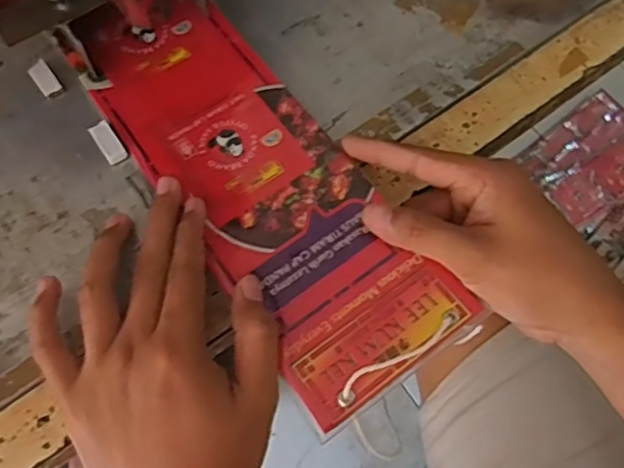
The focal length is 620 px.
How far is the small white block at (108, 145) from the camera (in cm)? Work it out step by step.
Opposite edges: (95, 124), (121, 162)
Real size ≈ 2.9 cm
Size in pixels = √((121 − 95)² + (162 − 124)²) = 46 px
Distance = focal length × real size ÷ size in pixels = 620 × 2.9 ÷ 46 = 39.1 cm
